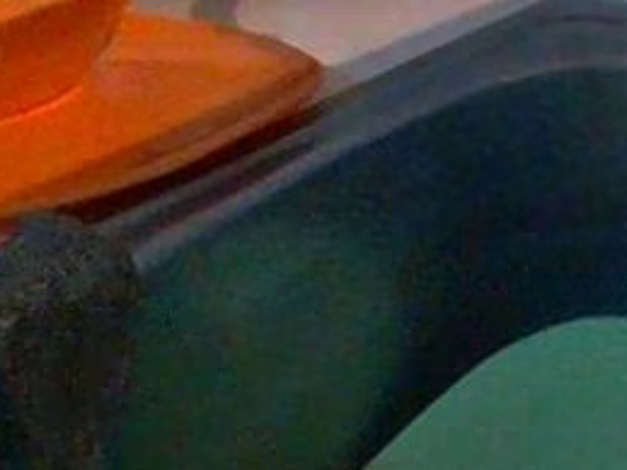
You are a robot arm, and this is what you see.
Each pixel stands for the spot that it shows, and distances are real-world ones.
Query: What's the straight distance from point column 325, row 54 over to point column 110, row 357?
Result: Straight line: 40.5 centimetres.
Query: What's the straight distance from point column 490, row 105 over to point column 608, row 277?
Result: Straight line: 11.2 centimetres.
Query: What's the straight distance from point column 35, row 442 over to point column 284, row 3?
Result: Straight line: 50.7 centimetres.
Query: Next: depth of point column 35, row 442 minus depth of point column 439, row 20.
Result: That's about -43.1 centimetres.
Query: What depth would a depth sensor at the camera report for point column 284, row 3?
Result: About 56.5 centimetres from the camera.
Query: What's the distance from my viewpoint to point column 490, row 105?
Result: I'd estimate 43.7 centimetres.
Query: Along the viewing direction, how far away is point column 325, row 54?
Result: About 48.8 centimetres from the camera.
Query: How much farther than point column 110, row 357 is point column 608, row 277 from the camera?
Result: It's 37.9 centimetres deeper.
